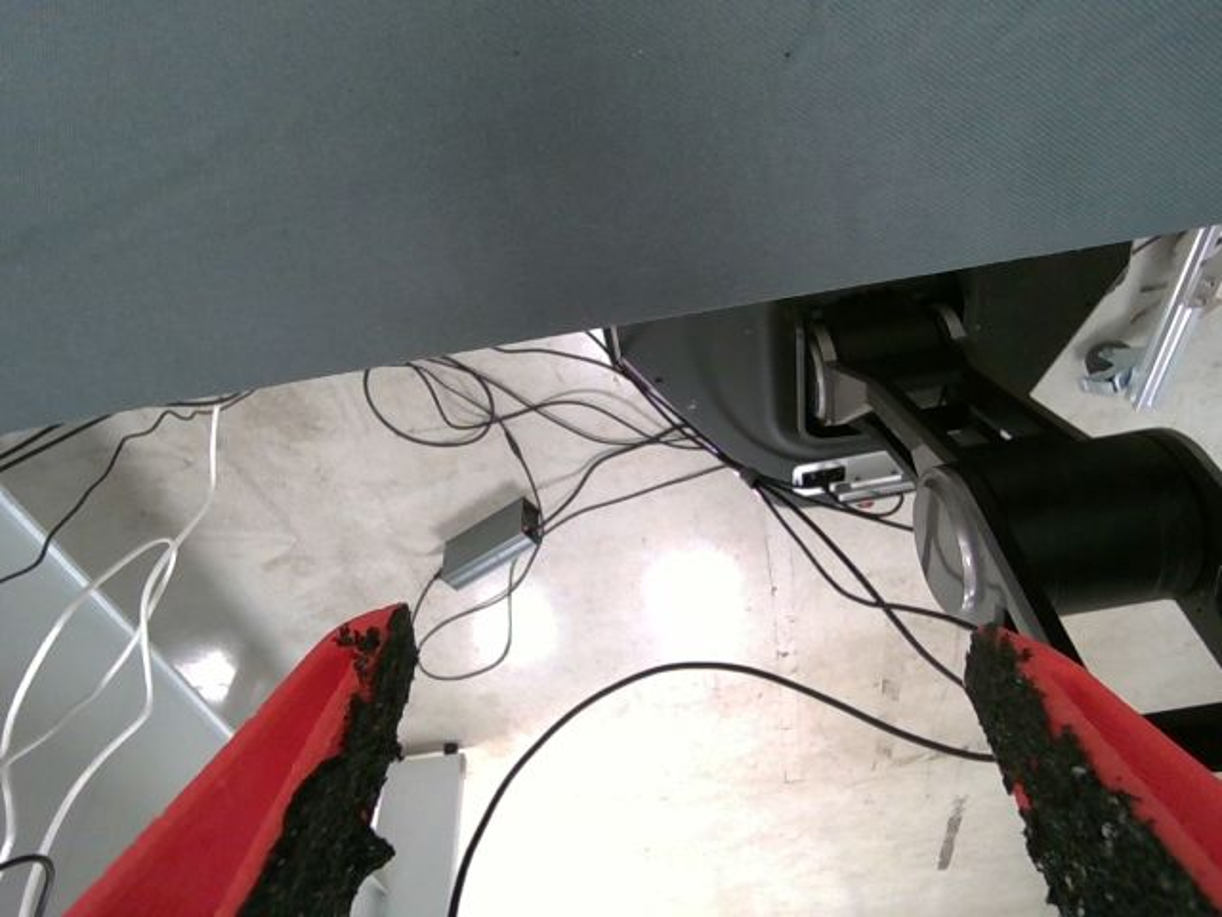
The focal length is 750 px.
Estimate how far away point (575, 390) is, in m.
1.388
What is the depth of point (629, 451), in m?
1.496
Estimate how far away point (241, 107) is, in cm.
17.7
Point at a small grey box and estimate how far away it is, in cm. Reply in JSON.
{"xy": [506, 533], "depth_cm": 151.0}
